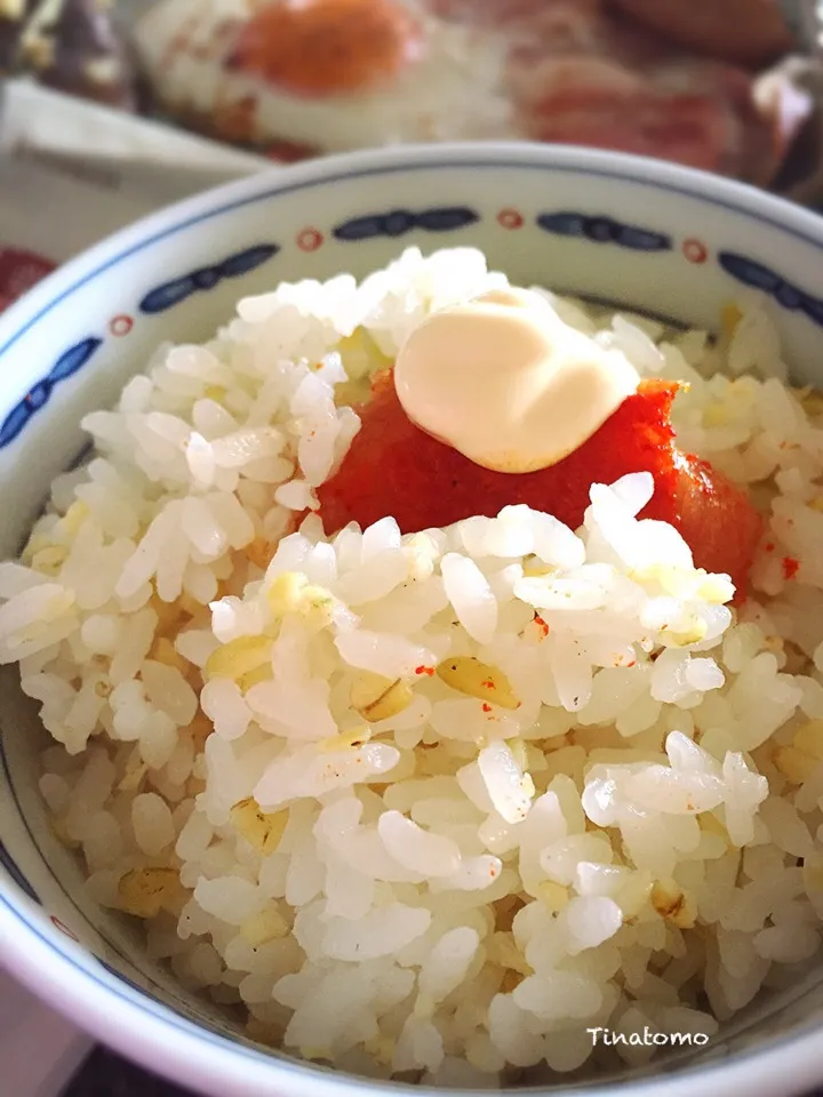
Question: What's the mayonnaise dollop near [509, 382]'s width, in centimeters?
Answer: 2.8 cm

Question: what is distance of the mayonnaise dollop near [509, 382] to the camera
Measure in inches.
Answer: 7.4 in

